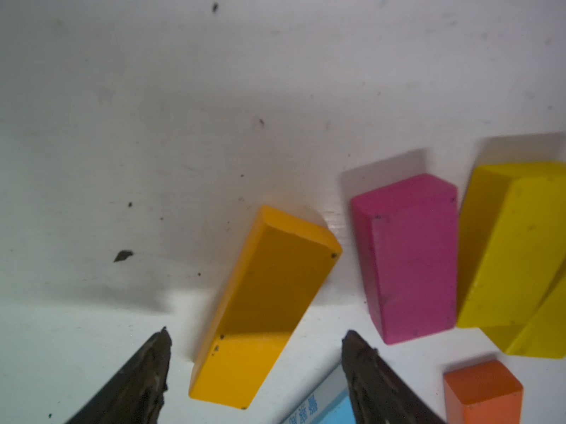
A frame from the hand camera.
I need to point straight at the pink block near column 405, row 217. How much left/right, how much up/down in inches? Right by 1.9 in, up by 2.0 in
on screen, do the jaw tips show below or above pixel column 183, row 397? Above
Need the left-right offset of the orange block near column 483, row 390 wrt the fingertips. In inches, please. Right by 4.6 in
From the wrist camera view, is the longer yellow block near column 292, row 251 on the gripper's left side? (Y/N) N
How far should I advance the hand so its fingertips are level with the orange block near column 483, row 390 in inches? 0.3 in
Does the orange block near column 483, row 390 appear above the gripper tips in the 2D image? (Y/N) N
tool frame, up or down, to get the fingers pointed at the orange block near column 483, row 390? Down
